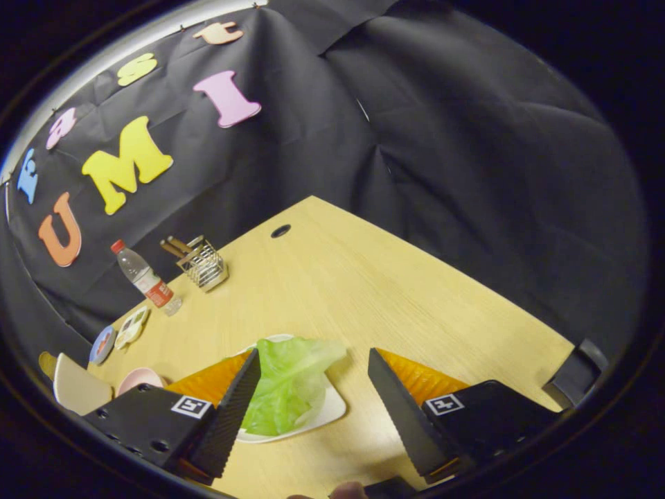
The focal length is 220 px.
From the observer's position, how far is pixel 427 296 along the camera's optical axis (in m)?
0.204

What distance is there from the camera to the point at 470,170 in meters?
0.497

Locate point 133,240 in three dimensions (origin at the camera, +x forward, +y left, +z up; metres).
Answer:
(0.591, 0.755, 0.046)

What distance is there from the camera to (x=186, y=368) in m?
0.239

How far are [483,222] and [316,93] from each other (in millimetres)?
786

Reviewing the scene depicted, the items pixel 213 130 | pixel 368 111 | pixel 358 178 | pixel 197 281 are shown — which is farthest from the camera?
pixel 358 178

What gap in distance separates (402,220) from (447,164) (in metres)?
0.434

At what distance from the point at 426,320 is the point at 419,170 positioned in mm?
669

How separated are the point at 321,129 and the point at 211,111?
1.409ft

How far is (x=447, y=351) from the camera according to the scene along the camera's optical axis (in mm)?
146

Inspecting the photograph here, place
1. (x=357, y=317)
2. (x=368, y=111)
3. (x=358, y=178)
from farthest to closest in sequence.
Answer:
(x=358, y=178) → (x=368, y=111) → (x=357, y=317)

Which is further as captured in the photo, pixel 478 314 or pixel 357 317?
pixel 357 317

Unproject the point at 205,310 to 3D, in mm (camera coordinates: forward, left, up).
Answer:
(364, 244, -135)

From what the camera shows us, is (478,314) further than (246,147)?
No

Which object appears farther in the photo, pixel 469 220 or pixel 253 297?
pixel 469 220

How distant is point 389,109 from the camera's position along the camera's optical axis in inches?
22.68

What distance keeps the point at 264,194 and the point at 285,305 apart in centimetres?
60.4

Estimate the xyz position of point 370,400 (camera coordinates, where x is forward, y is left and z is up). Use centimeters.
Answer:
(13.4, -3.2, -13.5)

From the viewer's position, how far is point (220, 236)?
0.758m

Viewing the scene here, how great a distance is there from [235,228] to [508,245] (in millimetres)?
921

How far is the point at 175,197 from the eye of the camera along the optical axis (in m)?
0.629

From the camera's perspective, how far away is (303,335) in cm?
22.9

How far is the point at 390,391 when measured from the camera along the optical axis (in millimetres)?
92
